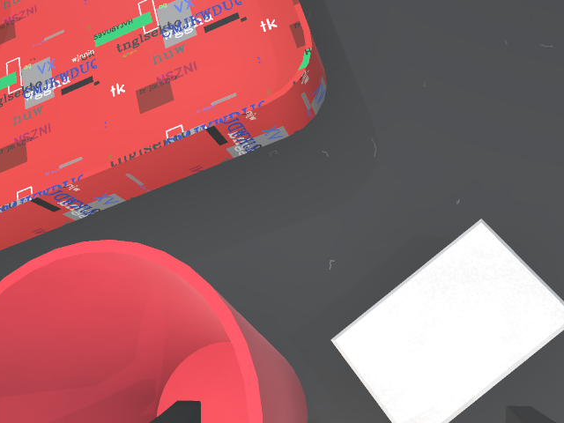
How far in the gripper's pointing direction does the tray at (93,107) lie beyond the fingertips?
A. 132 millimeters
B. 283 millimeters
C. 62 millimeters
A
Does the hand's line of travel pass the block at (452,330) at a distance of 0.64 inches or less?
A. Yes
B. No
B
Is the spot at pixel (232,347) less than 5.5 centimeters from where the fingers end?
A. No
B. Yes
A
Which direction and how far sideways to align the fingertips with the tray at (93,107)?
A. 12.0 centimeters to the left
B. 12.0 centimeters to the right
A
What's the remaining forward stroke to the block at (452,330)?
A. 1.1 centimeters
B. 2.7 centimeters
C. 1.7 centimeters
B
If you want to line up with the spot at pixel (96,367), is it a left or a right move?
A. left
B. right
A
